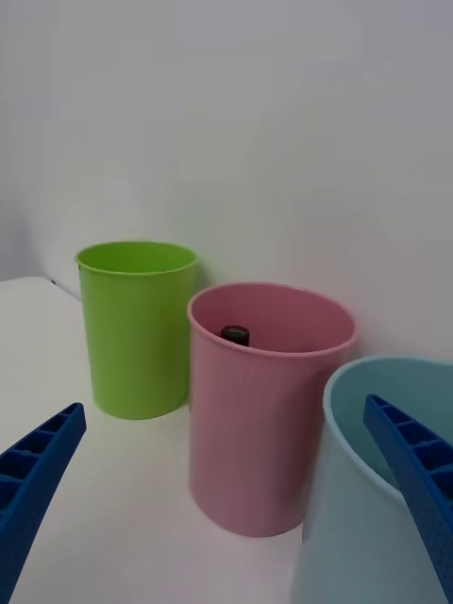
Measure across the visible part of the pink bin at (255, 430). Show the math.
Physical size ≈ 26.4 cm
Edge pixels: (271, 284), (274, 534)
Size in the image = √((274 − 271)² + (534 − 284)²) = 250 px
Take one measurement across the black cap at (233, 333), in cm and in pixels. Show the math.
Physical size ≈ 3.2 cm
Edge pixels: (222, 329), (248, 338)
Size in the image = √((248 − 222)² + (338 − 329)²) = 28 px
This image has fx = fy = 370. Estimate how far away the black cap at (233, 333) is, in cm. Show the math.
Distance from the camera = focal length × physical size ÷ size in the image = 370 × 3.2 ÷ 28 = 42.3 cm
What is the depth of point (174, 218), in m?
0.579
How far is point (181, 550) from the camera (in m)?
0.358
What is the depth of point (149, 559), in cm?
34.8
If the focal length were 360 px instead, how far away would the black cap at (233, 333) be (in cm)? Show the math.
Distance from the camera = focal length × physical size ÷ size in the image = 360 × 3.2 ÷ 28 = 41.1 cm
